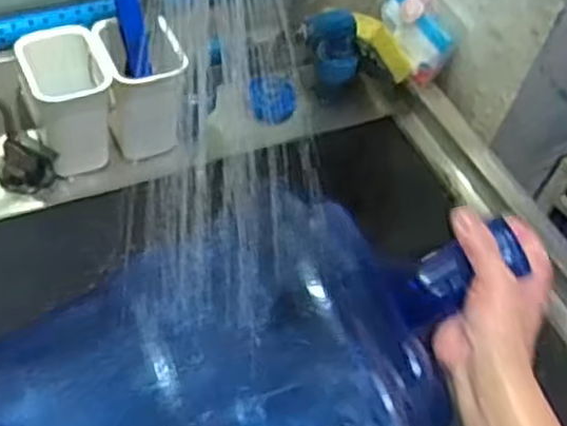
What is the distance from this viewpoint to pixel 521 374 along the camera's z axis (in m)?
0.508

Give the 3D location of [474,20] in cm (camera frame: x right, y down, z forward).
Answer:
(19.0, -19.2, 79.7)

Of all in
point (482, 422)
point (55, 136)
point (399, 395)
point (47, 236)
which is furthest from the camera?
point (47, 236)

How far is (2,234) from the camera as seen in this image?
3.529 feet

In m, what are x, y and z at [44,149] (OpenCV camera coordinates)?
(-0.222, -0.060, 0.696)

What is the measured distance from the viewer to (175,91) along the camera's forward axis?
0.735 meters

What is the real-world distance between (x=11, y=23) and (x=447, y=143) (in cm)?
45.6

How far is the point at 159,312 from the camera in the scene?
51.0cm

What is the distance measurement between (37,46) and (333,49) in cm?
29.6

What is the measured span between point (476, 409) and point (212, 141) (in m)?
0.396

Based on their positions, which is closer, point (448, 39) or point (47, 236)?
point (448, 39)

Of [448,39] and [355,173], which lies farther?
[355,173]

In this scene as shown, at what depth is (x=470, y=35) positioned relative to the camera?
809mm

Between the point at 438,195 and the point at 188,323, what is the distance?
14.77 inches

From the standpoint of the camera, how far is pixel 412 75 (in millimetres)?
826

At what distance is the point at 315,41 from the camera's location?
79.7 cm

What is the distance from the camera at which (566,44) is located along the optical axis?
29.62 inches

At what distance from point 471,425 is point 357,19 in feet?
1.447

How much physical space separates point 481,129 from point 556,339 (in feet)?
0.794

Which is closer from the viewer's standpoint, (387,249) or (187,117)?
(187,117)

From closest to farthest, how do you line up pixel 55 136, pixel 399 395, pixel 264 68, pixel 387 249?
pixel 399 395
pixel 55 136
pixel 264 68
pixel 387 249

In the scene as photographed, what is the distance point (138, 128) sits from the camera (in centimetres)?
75.2

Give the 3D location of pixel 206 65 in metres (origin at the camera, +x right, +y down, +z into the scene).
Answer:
(-0.075, -0.141, 0.736)
